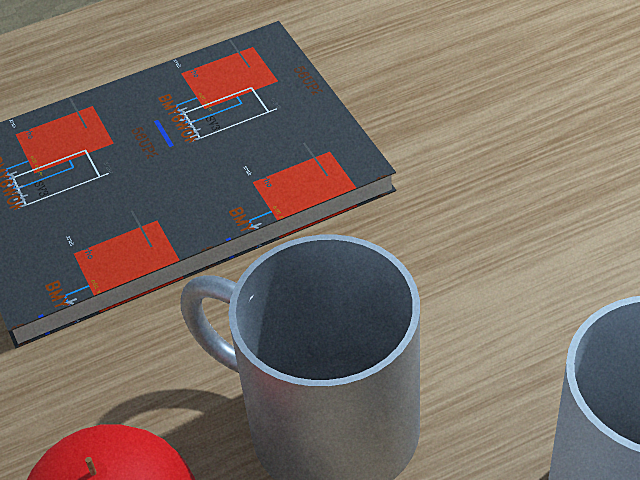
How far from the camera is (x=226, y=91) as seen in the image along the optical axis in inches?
28.17

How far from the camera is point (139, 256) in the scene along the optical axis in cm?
63.6

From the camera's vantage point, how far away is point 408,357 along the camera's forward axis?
0.503m

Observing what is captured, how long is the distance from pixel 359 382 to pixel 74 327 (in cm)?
20.0

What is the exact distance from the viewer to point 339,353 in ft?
1.963

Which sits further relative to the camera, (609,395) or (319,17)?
(319,17)

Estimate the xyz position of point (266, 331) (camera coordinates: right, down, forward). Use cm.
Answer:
(-2.4, 4.2, 56.1)

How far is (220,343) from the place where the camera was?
57.7 cm

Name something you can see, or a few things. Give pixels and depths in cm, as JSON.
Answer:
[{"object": "mug", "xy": [321, 335], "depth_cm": 58.7}]

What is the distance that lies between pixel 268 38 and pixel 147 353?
22.8 cm

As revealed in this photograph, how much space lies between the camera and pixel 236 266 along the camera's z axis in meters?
0.647

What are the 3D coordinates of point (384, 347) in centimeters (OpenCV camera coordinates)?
(3.0, 5.1, 57.9)

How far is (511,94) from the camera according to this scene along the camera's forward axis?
0.721 metres

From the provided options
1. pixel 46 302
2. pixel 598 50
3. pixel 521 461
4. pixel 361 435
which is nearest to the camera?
pixel 361 435

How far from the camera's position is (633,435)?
1.832 feet

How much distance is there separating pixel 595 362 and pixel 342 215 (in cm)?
20.0
